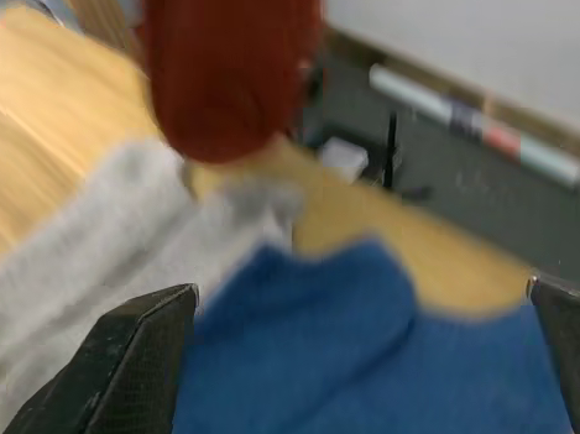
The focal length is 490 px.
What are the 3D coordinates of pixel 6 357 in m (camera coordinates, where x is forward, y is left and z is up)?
(0.268, 0.153, -0.077)

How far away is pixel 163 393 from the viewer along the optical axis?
0.275 feet

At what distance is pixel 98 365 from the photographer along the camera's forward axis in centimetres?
6.9

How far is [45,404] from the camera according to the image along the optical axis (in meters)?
0.064

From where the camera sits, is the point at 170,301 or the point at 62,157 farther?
the point at 62,157

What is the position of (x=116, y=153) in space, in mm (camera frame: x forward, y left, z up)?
(350, 120, 43)

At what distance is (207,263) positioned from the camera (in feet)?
0.910

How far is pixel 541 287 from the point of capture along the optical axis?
0.323ft

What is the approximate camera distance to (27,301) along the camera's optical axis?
29.2 centimetres

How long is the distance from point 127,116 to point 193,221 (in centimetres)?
14.7

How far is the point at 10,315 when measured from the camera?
28.6 cm

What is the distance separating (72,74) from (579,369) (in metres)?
0.492

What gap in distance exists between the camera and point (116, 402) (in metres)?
0.067

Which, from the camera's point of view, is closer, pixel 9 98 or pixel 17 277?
pixel 17 277

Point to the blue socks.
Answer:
(348, 406)

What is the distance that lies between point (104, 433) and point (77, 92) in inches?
17.40

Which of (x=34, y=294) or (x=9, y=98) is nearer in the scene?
(x=34, y=294)

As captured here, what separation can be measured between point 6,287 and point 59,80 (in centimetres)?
23.9
